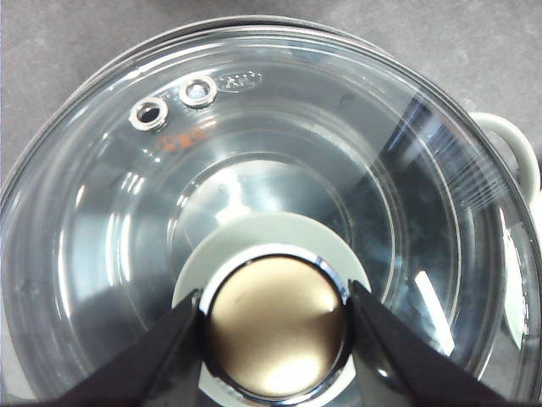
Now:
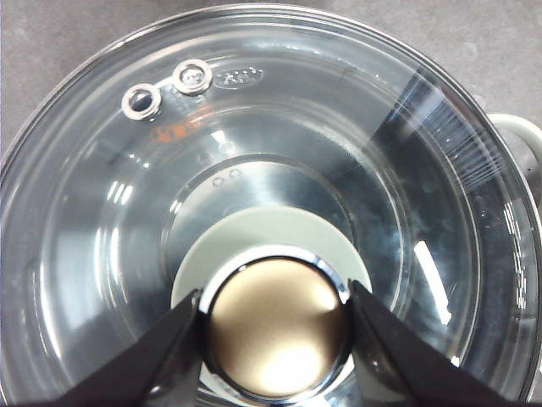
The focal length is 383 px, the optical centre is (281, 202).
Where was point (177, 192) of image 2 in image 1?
[184, 187]
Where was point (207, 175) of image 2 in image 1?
[212, 171]
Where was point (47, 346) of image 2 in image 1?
[64, 320]
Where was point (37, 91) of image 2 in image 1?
[55, 95]
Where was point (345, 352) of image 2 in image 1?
on the gripper
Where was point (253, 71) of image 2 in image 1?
[252, 75]
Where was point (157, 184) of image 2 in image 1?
[165, 178]
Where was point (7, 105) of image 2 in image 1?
[27, 108]
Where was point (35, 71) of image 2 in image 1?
[54, 77]
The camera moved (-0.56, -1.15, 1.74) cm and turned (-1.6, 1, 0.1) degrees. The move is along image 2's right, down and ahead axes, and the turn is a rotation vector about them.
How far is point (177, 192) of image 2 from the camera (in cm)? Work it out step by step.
Match in image 1: (184, 187)
Lens distortion: small
With the camera's turn undone = (184, 187) rotated by (1.6, -1, -0.1) degrees = (177, 176)
Parallax in y = 176 − 192 = -16 px
Pixels from centre = 176 − 202 = -26 px
Depth = (focal length × move down − pixels from centre × move ahead) ÷ parallax = (383 × (-1.15) − (-26) × 1.74) ÷ (-16) = (-440.45 − (-45.24)) ÷ (-16) = -395.21 ÷ (-16) = 24.7 cm
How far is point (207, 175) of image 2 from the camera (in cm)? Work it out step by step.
Match in image 1: (212, 171)
Lens distortion: small
With the camera's turn undone = (212, 171) rotated by (1.6, -1, -0.1) degrees = (205, 160)
Parallax in y = 160 − 175 = -15 px
Pixels from centre = 160 − 202 = -42 px
Depth = (focal length × move down − pixels from centre × move ahead) ÷ parallax = (383 × (-1.15) − (-42) × 1.74) ÷ (-15) = (-440.45 − (-73.08)) ÷ (-15) = -367.37 ÷ (-15) = 24.5 cm
